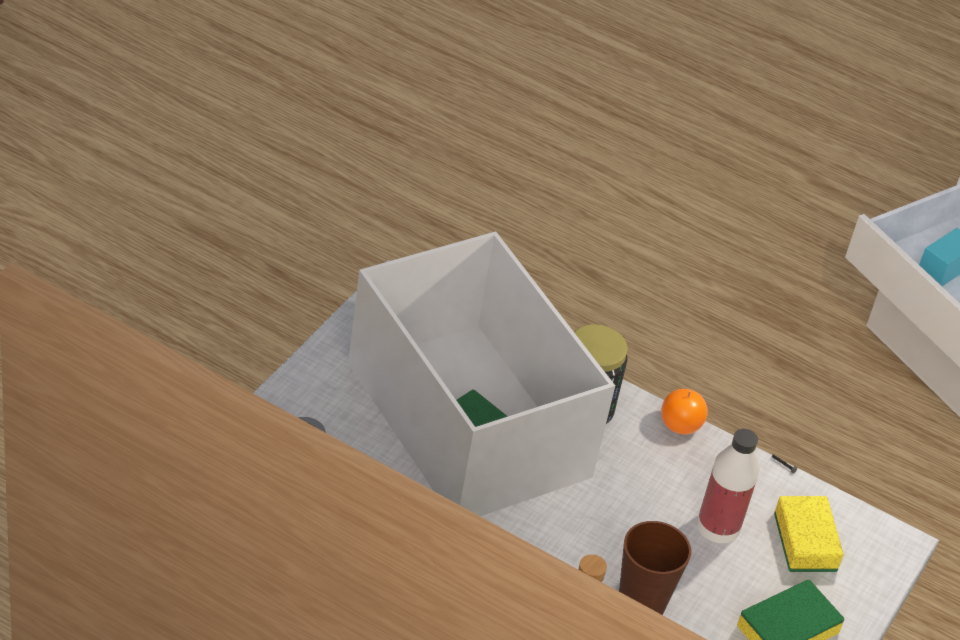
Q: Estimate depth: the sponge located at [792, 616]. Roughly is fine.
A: Approximately 263 centimetres.
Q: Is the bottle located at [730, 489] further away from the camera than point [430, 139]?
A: No.
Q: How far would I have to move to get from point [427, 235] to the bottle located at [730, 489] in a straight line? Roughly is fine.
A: Approximately 149 centimetres.
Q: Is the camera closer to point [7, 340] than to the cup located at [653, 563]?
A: Yes.
